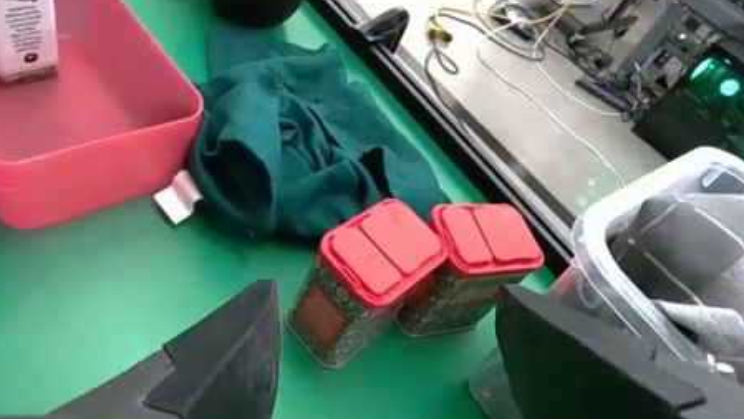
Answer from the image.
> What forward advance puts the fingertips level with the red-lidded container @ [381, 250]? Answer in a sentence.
Along the tool axis, the red-lidded container @ [381, 250] sits beyond the tool tip by 16.0 centimeters.
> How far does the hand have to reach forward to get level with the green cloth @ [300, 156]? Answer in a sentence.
Along the gripper's pointing direction, the green cloth lies ahead of the fingertips by 26.8 centimeters.
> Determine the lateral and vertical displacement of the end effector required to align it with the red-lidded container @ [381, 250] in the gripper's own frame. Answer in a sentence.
To line the gripper up with the red-lidded container @ [381, 250] in its own frame, it should move 0.9 centimeters right and 6.3 centimeters down.
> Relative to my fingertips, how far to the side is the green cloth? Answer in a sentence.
The left-right offset of the green cloth with respect to the end effector is 4.1 centimeters left.
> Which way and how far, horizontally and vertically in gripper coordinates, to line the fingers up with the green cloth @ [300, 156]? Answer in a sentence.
In the end effector's frame, pointing the fingers straight at the green cloth @ [300, 156] calls for a shift of 4.1 centimeters left and 4.1 centimeters down.
